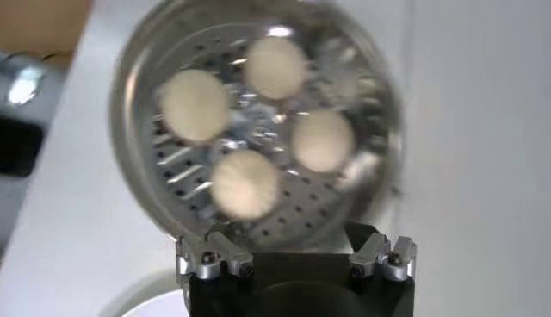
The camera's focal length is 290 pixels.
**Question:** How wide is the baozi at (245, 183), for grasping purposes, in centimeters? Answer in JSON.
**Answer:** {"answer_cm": 7.4}

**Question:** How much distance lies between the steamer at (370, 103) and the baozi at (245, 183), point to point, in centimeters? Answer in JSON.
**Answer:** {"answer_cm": 17.3}

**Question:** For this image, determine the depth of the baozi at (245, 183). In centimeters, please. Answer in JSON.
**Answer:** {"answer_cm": 30.9}

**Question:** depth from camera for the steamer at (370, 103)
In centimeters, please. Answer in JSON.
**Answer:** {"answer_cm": 33.6}

